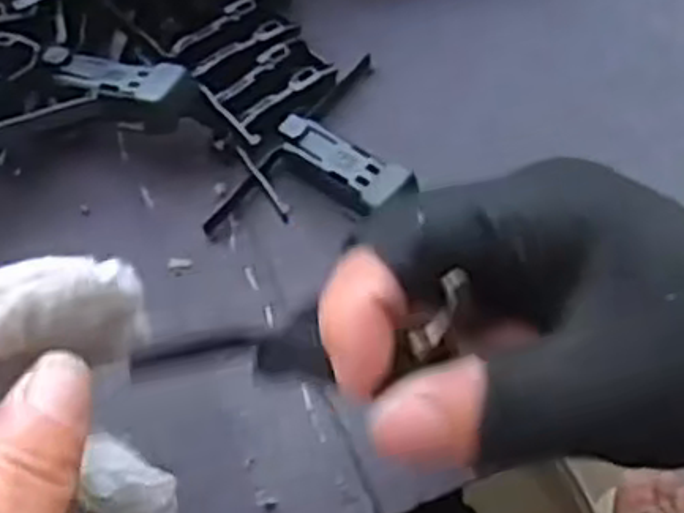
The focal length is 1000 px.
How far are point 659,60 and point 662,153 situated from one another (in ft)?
0.129

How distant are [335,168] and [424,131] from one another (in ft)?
0.130

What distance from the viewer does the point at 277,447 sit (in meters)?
0.297

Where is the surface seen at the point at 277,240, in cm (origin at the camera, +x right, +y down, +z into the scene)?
(-2.0, -0.6, 32.4)

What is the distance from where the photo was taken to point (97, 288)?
24.6 centimetres

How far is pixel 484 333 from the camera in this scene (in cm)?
23.8

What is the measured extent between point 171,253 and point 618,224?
0.159 metres

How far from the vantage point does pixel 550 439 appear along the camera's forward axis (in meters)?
0.205

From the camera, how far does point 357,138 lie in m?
0.344

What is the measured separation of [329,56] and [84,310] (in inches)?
5.73

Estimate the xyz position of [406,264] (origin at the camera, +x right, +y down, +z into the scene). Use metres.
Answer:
(0.014, 0.001, 0.211)

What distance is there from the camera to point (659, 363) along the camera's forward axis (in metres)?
0.208

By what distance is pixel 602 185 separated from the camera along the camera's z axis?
0.733 feet

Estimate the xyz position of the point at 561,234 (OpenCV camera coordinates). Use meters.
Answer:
(0.049, -0.005, 0.217)

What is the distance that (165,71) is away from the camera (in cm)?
32.0

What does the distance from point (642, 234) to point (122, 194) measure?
0.183 metres

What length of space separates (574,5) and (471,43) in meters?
0.043

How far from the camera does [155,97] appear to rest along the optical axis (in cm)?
31.1
